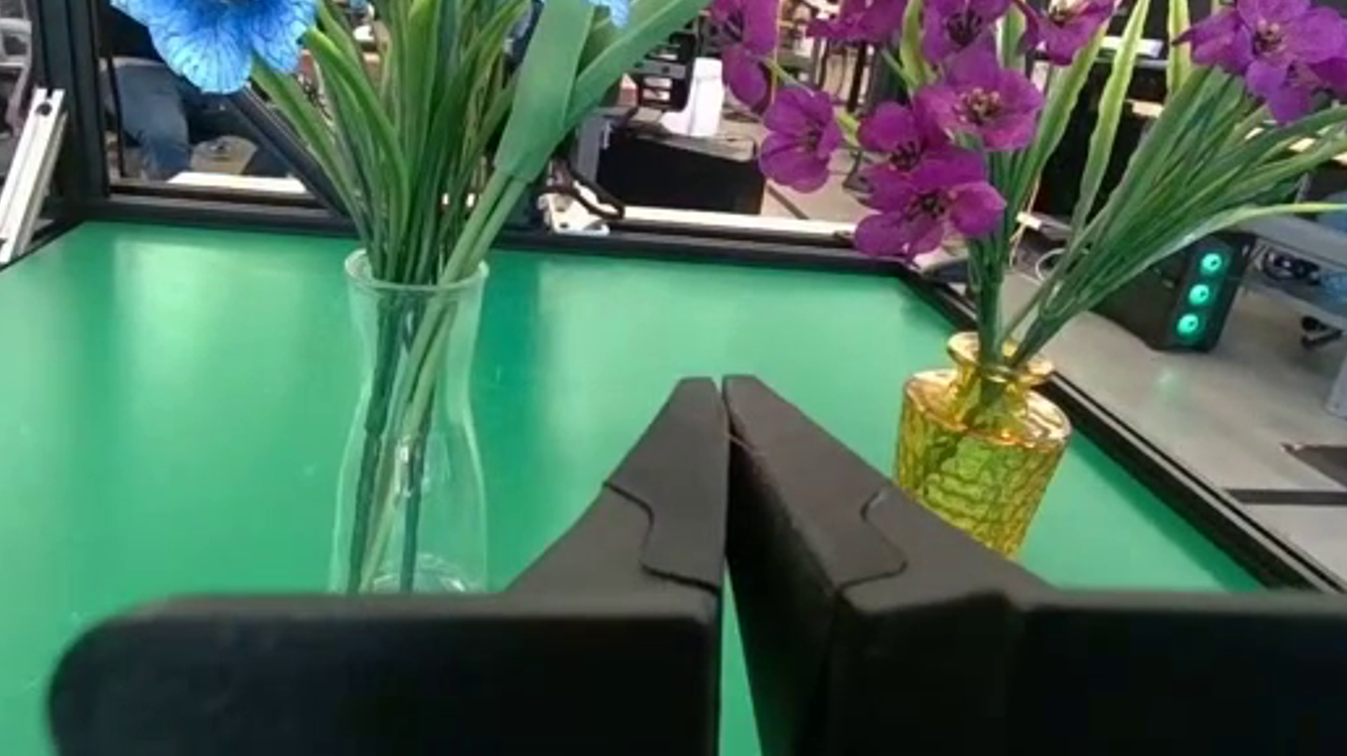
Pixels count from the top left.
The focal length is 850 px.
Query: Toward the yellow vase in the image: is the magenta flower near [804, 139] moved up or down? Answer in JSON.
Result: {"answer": "down"}
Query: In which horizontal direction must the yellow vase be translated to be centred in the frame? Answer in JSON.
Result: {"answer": "left"}
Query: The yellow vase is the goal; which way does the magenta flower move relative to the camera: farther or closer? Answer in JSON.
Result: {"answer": "farther"}
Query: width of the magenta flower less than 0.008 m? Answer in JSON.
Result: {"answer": false}
